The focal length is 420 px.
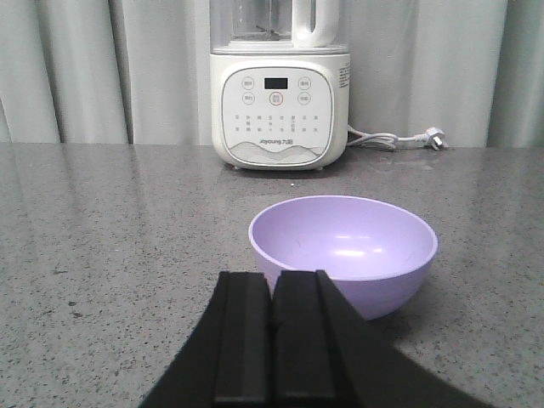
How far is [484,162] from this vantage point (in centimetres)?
64.2

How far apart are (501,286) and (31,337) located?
35.2 centimetres

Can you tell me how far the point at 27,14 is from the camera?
724mm

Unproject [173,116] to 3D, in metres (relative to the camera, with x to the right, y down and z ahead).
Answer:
(-0.174, -0.136, 0.763)

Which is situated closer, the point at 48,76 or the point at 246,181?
the point at 246,181

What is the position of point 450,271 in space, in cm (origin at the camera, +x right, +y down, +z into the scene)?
(15.4, 6.9, 35.8)

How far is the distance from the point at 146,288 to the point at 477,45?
63.3 cm

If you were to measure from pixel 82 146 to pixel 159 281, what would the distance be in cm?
50.9

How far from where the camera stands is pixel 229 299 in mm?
97

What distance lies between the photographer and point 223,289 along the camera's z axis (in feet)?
0.334

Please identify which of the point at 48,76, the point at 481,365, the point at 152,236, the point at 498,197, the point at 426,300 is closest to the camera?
the point at 481,365

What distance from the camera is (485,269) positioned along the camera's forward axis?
0.360 metres

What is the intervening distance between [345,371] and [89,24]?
0.782 metres

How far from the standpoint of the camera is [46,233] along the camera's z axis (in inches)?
17.18

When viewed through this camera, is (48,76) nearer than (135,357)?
No

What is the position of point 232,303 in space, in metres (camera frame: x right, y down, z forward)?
(-0.008, 0.026, 0.095)

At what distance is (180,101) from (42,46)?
26.1 centimetres

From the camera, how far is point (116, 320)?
0.304m

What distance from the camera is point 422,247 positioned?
0.299m

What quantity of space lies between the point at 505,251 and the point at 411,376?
1.240 feet

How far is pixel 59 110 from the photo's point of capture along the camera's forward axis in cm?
79.3

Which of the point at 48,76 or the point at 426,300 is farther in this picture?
the point at 48,76

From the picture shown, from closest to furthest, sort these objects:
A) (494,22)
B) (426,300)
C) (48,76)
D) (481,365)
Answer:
(481,365) → (426,300) → (494,22) → (48,76)
